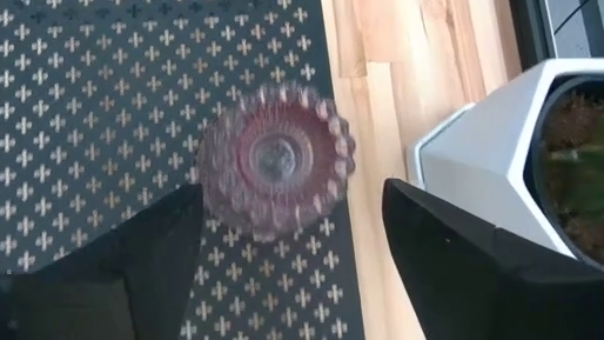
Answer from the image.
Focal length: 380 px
<question>Is the white pot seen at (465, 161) less than 100 mm from the gripper's fingertips?</question>
<answer>no</answer>
